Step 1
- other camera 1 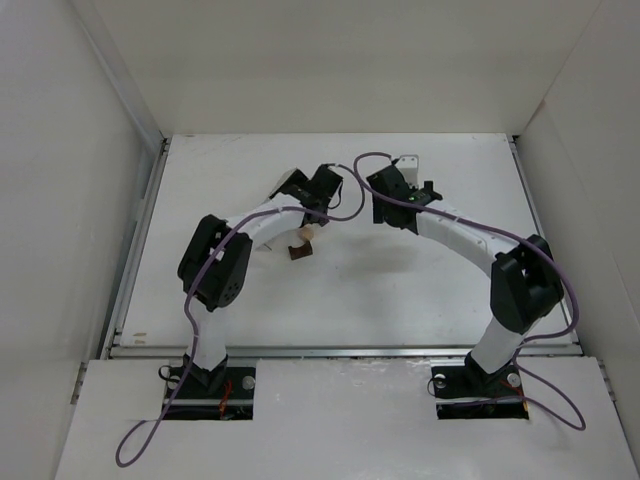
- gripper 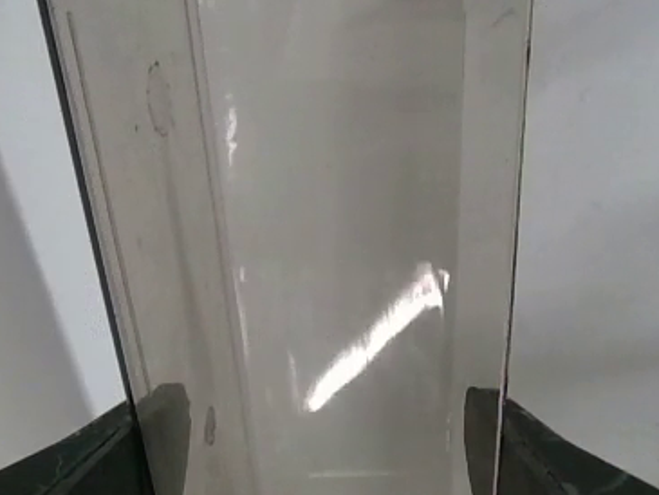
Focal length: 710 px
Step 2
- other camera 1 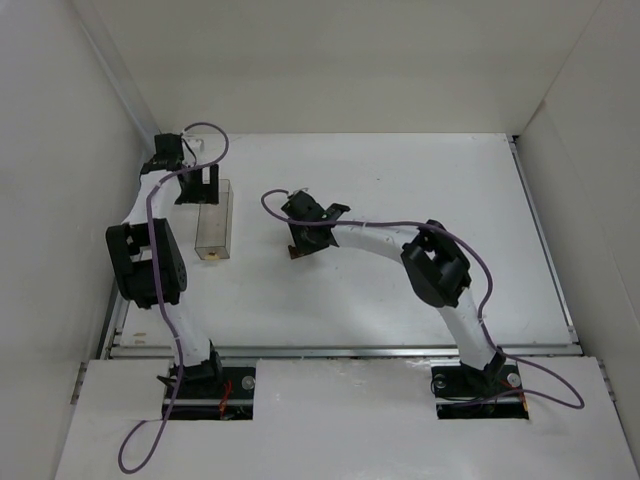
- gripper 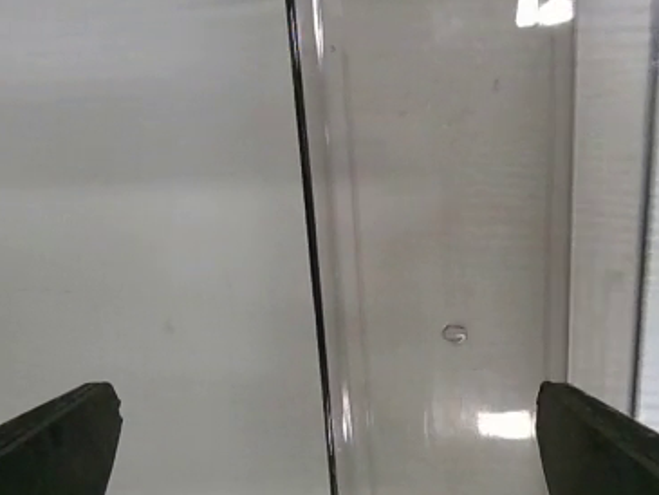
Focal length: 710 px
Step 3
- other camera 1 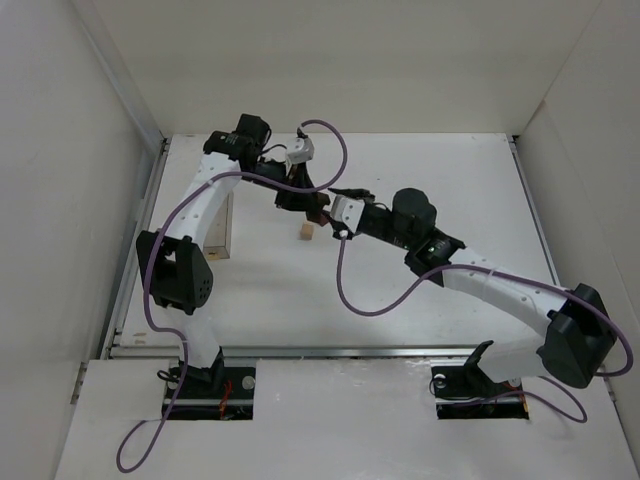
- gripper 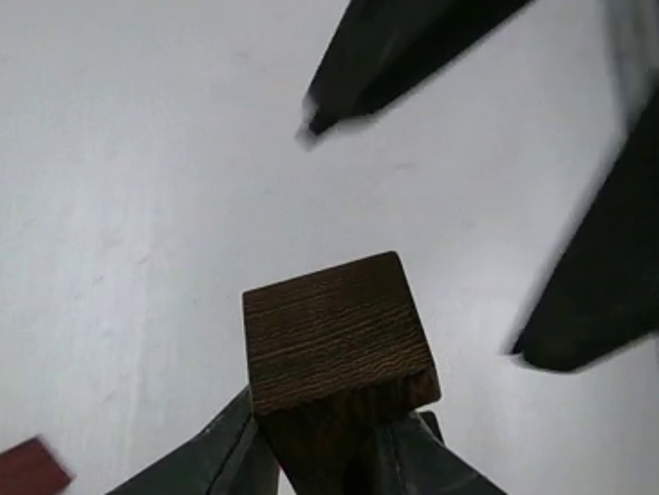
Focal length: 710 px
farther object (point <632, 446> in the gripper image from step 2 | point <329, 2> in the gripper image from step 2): Point <329, 2> in the gripper image from step 2.
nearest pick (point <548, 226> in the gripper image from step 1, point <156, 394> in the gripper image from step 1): Point <156, 394> in the gripper image from step 1.
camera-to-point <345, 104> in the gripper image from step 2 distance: 21 centimetres.
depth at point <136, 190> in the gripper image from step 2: 22 centimetres.
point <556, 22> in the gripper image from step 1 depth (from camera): 18 centimetres.
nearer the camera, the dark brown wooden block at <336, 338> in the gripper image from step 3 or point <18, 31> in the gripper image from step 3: The dark brown wooden block at <336, 338> in the gripper image from step 3.
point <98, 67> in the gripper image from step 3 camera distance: 43 centimetres.
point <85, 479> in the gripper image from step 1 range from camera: 9 centimetres.
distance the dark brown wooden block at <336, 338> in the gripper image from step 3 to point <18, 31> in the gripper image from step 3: 39 centimetres.
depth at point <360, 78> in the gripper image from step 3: 9 centimetres.
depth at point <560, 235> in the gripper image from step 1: 19 centimetres.
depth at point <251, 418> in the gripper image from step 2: 24 centimetres.
